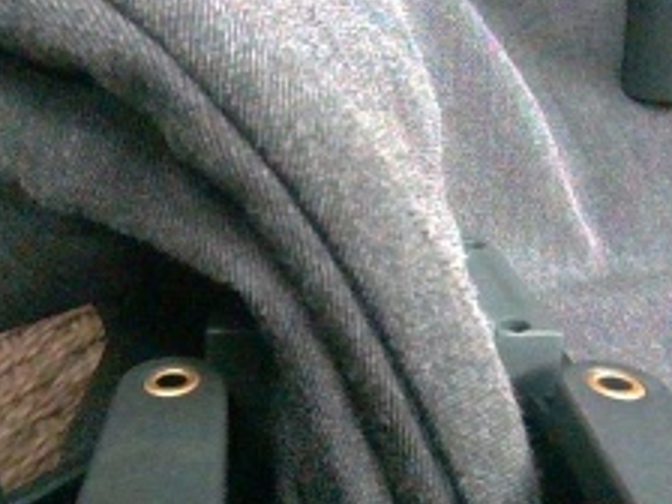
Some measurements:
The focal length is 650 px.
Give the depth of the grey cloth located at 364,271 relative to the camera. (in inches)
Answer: Estimated at 2.5 in.
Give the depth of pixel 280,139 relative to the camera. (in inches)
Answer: Estimated at 2.4 in.
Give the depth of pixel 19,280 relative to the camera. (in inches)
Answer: Estimated at 3.2 in.
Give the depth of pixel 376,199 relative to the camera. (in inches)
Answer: Estimated at 2.5 in.
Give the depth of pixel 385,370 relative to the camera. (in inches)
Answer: Estimated at 2.6 in.
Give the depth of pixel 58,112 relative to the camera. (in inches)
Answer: Estimated at 2.7 in.
